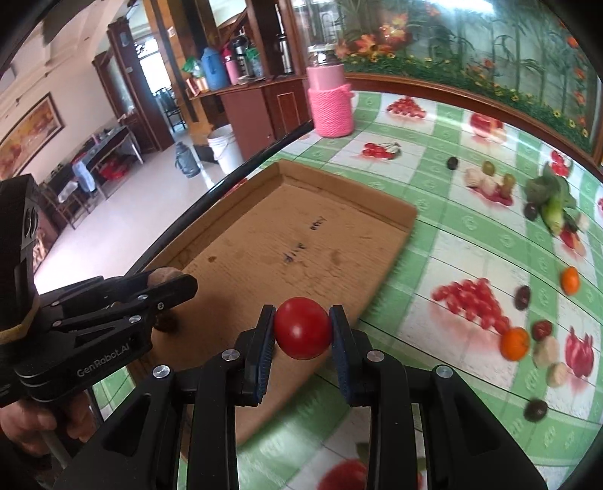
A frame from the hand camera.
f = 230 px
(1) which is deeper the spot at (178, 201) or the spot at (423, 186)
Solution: The spot at (178, 201)
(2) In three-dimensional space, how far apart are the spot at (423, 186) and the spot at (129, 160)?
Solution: Approx. 434.6 centimetres
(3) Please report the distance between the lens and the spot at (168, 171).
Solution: Approx. 227.9 centimetres
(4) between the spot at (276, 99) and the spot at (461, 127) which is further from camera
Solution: The spot at (276, 99)
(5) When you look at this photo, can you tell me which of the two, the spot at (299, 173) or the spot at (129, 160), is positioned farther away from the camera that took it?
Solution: The spot at (129, 160)
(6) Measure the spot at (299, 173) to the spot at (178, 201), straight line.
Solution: Approx. 186.1 centimetres
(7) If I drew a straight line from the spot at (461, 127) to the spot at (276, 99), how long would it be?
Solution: Approx. 117.6 centimetres
